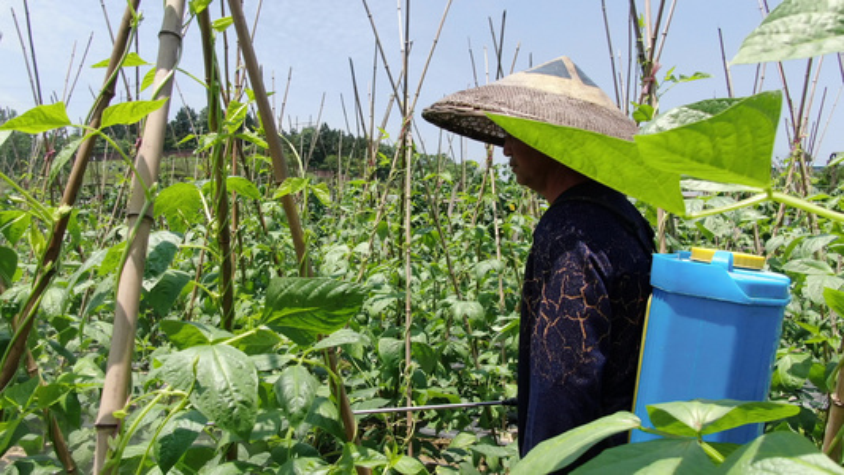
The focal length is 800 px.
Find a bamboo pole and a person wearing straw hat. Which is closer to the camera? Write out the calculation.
Bamboo pole: pixel (219, 173), depth ≈ 134.1 cm
Person wearing straw hat: pixel (566, 254), depth ≈ 172.0 cm
Depths: 134.1 < 172.0
Answer: bamboo pole
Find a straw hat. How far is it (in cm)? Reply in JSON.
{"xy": [534, 103], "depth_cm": 171.0}
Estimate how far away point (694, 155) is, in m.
0.64
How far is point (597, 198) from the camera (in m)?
1.77
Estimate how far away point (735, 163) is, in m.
0.64
